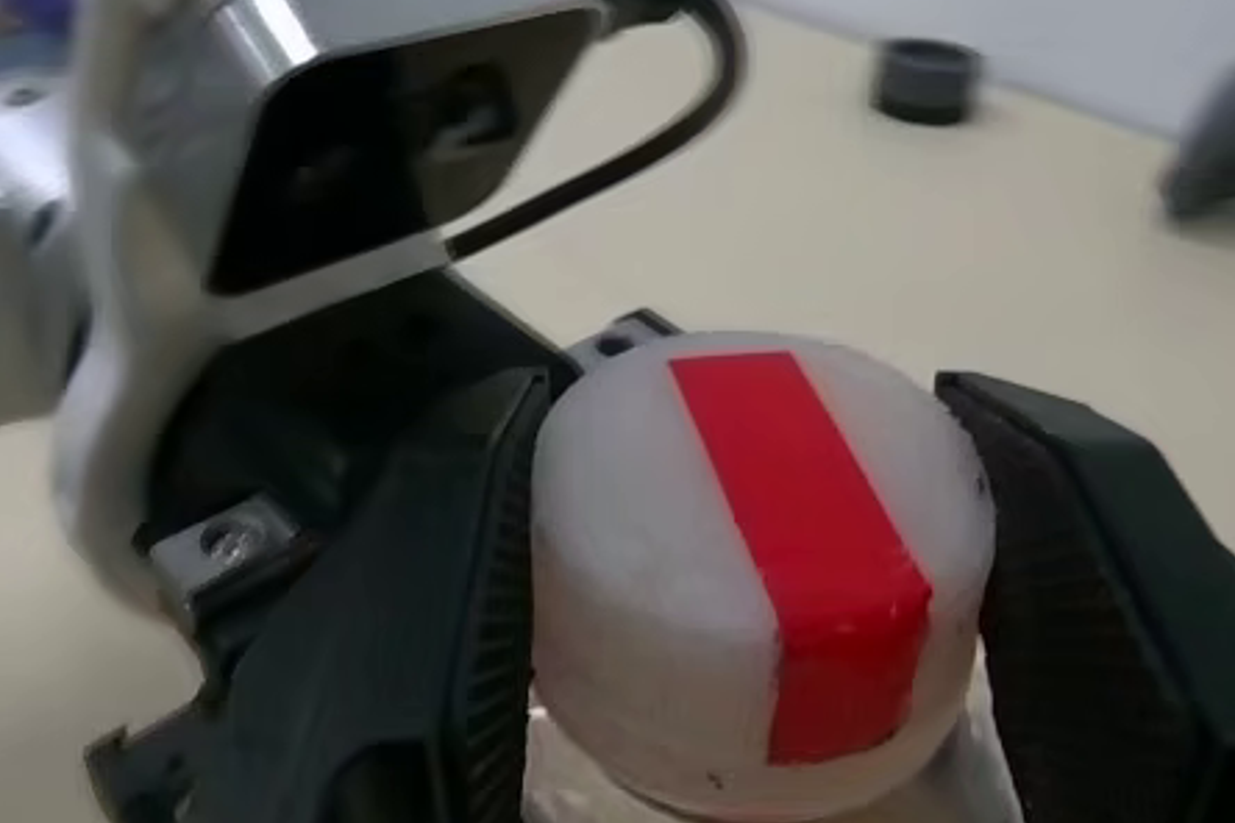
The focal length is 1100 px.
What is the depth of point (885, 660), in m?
0.077
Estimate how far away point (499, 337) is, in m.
0.154
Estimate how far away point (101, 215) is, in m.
0.123
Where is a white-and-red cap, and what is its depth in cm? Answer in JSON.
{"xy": [757, 565], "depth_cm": 7.7}
